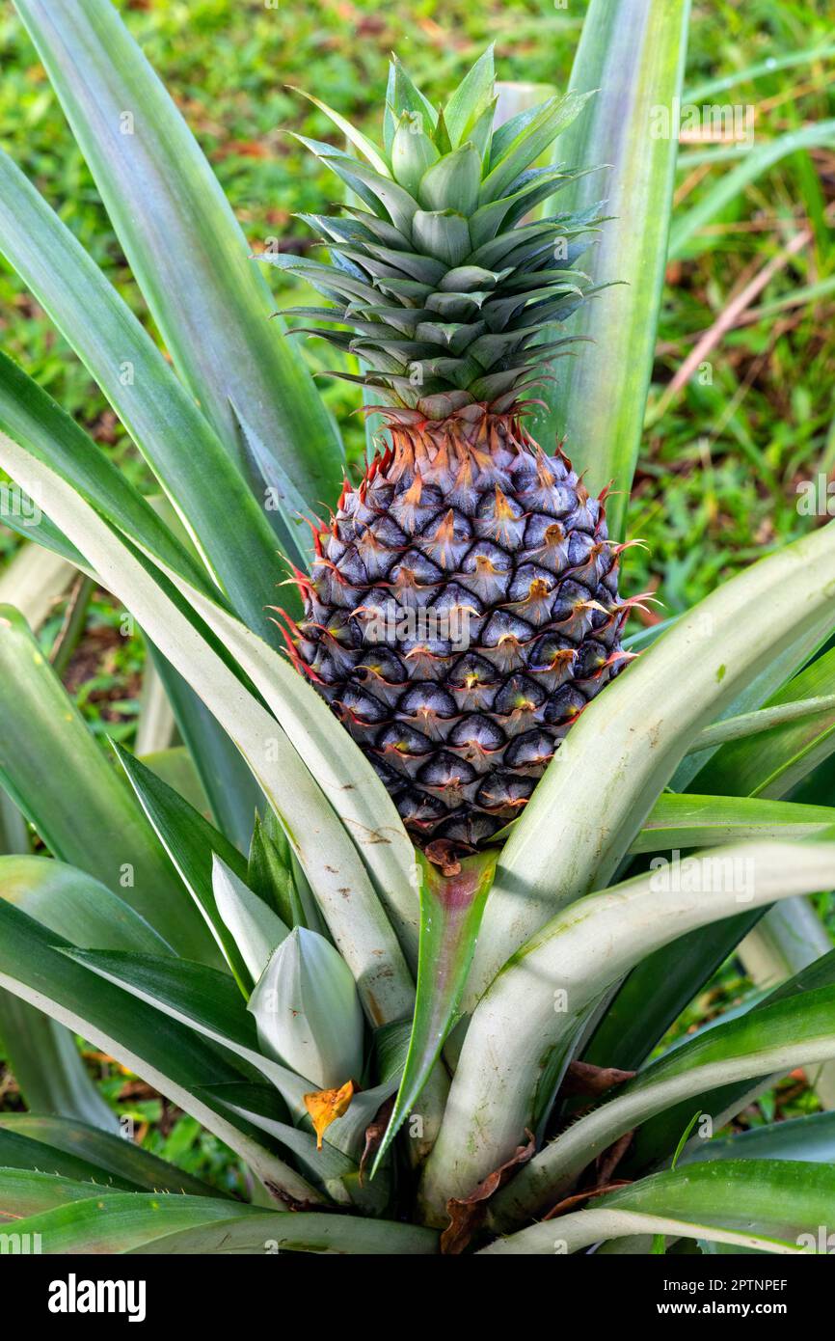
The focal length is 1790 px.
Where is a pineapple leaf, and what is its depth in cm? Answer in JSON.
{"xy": [440, 970], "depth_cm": 64.3}
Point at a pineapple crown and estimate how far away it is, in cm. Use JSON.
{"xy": [447, 248], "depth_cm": 67.5}
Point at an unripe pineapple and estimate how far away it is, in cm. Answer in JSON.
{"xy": [456, 468], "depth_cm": 69.6}
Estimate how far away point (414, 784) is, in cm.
71.8
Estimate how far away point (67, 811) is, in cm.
78.6
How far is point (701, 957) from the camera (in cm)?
75.3
